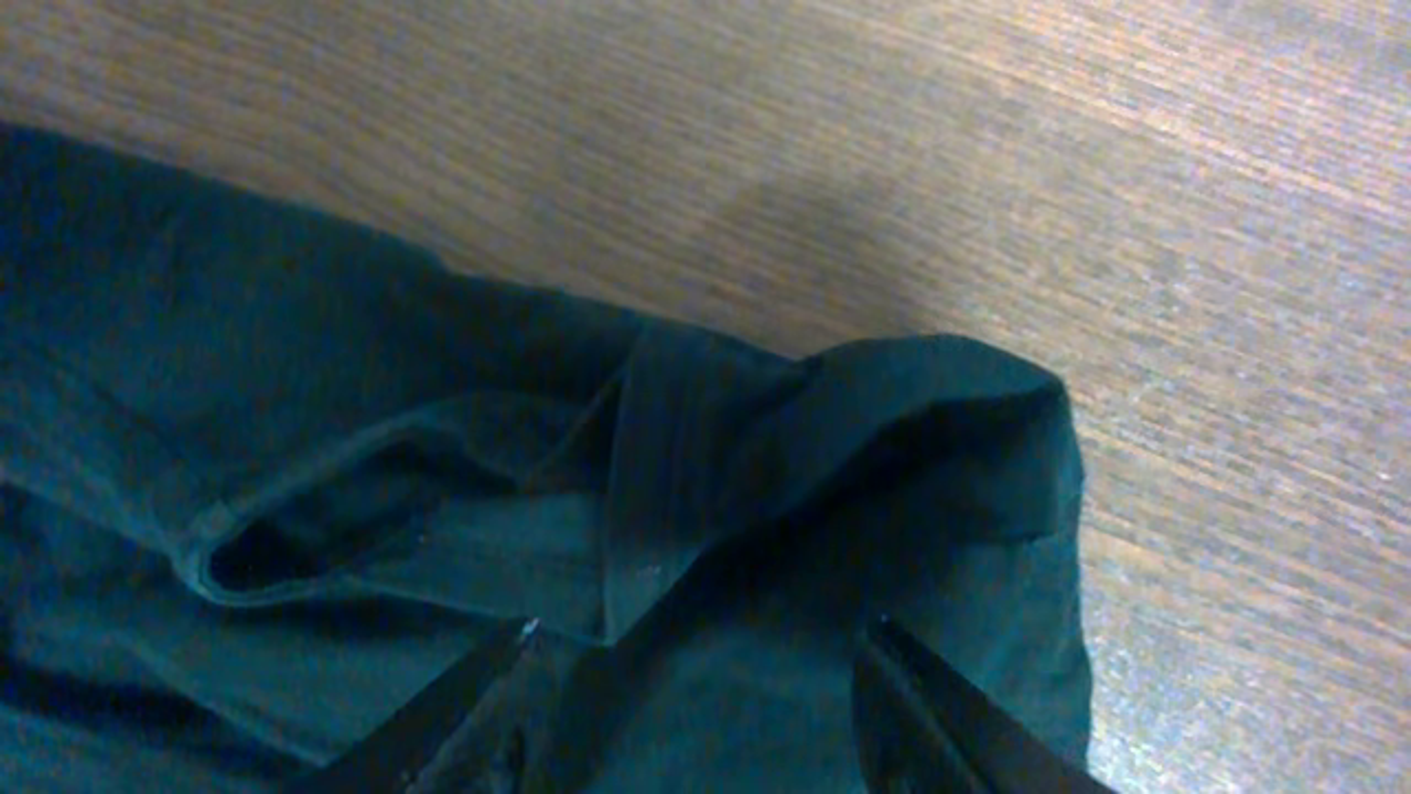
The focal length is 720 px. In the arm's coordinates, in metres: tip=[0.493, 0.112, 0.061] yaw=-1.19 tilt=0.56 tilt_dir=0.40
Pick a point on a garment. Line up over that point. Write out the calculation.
Garment: at (356, 453)
Spot straight below the gripper: (701, 600)
Error right in the picture: about -0.075 m
Error up in the picture: about 0.029 m
Picture right, in the arm's axes = (cos(yaw), sin(yaw)) = (cos(-1.19), sin(-1.19)) = (0.372, -0.928)
Picture up, in the arm's axes = (-sin(yaw), cos(yaw)) = (0.928, 0.372)
Move = error right * picture right + error up * picture up = -0.075 * (0.372, -0.928) + 0.029 * (0.928, 0.372) = (-0.001, 0.080) m
Target = tip + move = (0.493, 0.112) + (-0.001, 0.080) = (0.492, 0.192) m
Distance to move = sqrt((-0.001)^2 + 0.080^2) = 0.080 m
Already lined up (within 0.02 m)? 0.080 >= 0.02, so no
